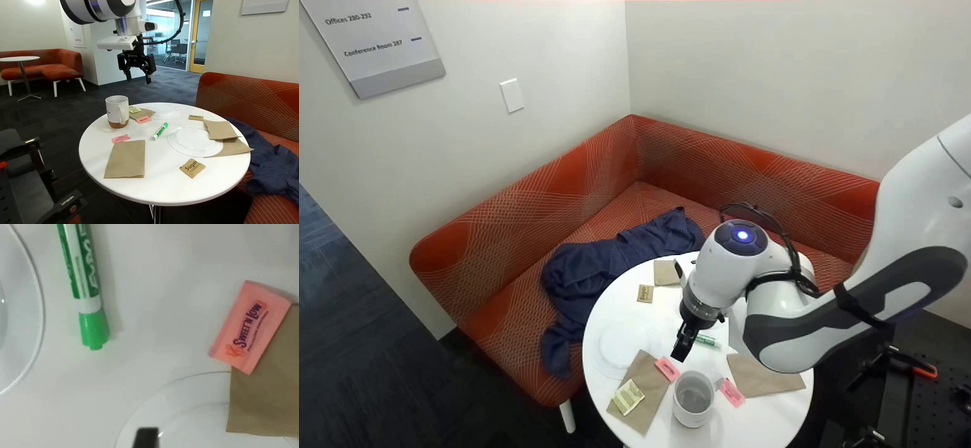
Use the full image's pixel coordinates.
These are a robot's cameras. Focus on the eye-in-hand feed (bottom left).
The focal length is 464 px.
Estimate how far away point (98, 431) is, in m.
0.378
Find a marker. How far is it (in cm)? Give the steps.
Location: (78, 245)
Opposite edges: (64, 258), (94, 253)
Size in pixels = sqrt((94 - 64)^2 + (258 - 253)^2) = 30 px
Real size ≈ 1.9 cm
Depth = focal length * real size / size in pixels = 464 * 1.9 / 30 = 29.4 cm
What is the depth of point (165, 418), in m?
0.371
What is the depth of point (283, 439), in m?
0.380
